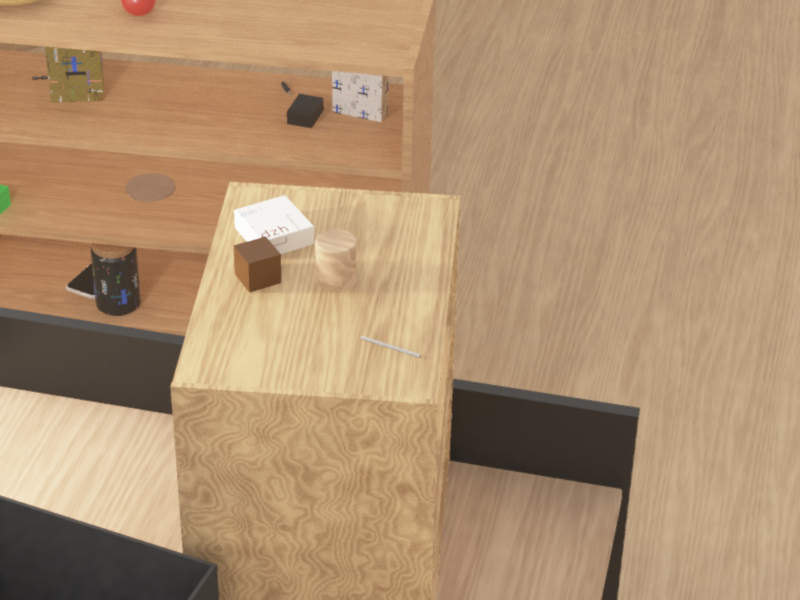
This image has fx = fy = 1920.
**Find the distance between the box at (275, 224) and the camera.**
about 2.30 m

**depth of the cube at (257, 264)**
about 2.22 m

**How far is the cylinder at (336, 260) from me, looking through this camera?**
about 2.21 m

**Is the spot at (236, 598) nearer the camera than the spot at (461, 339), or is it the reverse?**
the spot at (236, 598)

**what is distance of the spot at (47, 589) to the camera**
about 2.34 m

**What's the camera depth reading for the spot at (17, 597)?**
about 2.38 m

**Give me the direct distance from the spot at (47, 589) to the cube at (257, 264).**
about 0.49 m

